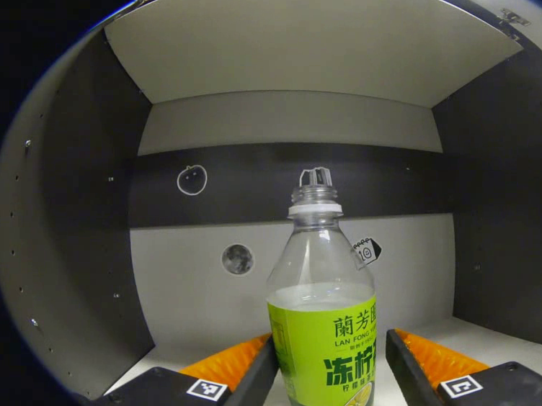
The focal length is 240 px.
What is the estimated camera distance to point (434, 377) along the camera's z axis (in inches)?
2.12

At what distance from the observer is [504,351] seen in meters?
0.10

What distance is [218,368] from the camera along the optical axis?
91 millimetres

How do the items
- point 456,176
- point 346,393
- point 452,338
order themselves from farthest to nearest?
point 456,176 > point 452,338 > point 346,393

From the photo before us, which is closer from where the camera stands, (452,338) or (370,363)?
(370,363)

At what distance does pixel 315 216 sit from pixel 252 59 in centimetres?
28.1

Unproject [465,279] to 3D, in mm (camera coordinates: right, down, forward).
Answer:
(296, 133, 242)

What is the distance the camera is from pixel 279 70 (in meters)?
0.29

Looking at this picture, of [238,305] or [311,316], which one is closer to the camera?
[311,316]

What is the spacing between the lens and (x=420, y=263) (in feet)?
0.92

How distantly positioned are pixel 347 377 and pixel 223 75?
1.325 ft

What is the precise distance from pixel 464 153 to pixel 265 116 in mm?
313

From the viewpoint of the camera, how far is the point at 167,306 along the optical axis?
0.929 ft

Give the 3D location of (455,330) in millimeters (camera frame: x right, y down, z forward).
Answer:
(266, 220, 210)

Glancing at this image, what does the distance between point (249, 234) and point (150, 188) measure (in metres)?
0.17

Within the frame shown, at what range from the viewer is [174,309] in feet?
0.93

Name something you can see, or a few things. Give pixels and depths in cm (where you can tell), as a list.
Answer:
- clear bottle (321, 322)
- cabinet floor (505, 348): 11.1 cm

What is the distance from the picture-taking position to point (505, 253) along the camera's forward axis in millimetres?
168
